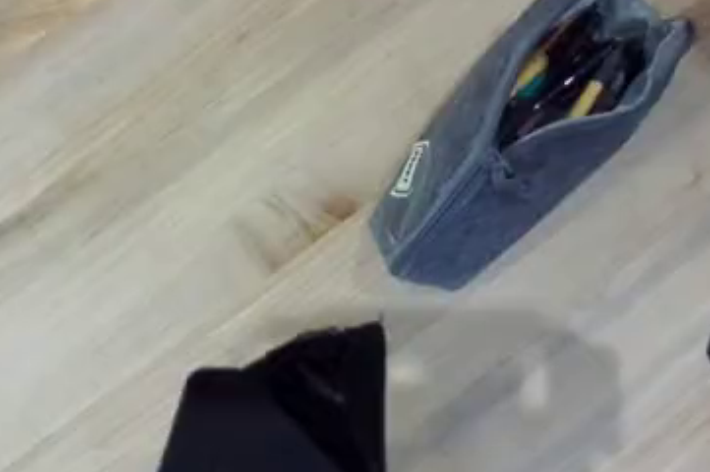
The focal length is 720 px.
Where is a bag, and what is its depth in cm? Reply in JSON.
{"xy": [473, 193], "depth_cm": 39.5}
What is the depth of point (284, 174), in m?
0.484
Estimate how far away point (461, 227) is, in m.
0.411
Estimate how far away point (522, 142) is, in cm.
39.7
